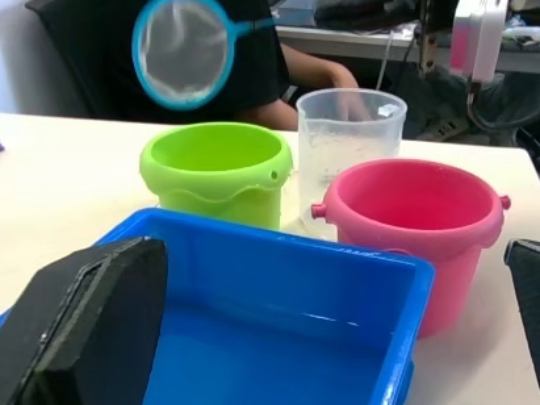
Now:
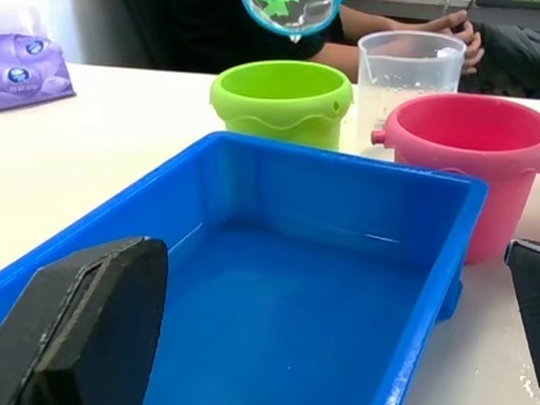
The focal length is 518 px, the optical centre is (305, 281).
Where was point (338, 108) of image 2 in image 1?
[276, 177]
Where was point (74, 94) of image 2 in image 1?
[2, 148]
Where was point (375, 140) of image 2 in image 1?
[315, 213]
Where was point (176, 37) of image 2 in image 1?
[114, 82]
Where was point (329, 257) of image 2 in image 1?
[272, 340]
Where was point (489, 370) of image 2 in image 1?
out of view
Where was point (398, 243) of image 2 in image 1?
[345, 325]
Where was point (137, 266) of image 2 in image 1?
on the gripper
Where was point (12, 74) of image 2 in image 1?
out of view
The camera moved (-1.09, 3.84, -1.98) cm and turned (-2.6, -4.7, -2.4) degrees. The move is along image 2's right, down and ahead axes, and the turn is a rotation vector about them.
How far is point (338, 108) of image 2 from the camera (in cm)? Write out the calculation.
Match in image 1: (276, 177)
Lens distortion: small
Corrected for the turn = (276, 177) rotated by (2.6, 4.7, 2.4) degrees = (323, 152)
Parallax in y = 152 - 108 = 44 px
Pixels from centre = 152 - 281 = -129 px
Depth = (focal length * move down - pixels from centre * move ahead) / parallax = (518 * 3.84 - (-129) * (-1.98)) / 44 = (1989.12 - 255.42) / 44 = 1733.7 / 44 = 39.4 cm
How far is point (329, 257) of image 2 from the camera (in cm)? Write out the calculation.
Match in image 1: (272, 340)
Lens distortion: small
Corrected for the turn = (272, 340) rotated by (2.6, 4.7, 2.4) degrees = (313, 316)
Parallax in y = 316 - 257 = 59 px
Pixels from centre = 316 - 281 = 35 px
Depth = (focal length * move down - pixels from centre * move ahead) / parallax = (518 * 3.84 - 35 * (-1.98)) / 59 = (1989.12 - (-69.3)) / 59 = 2058.42 / 59 = 34.9 cm
